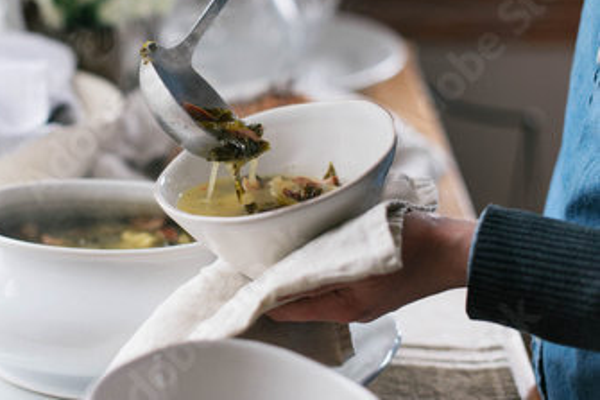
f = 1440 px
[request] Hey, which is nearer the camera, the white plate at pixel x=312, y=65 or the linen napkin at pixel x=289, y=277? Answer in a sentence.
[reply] That would be the linen napkin.
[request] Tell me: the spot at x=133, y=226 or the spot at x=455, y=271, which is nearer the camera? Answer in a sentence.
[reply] That would be the spot at x=455, y=271.
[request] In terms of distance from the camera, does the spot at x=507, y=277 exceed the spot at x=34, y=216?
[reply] No.
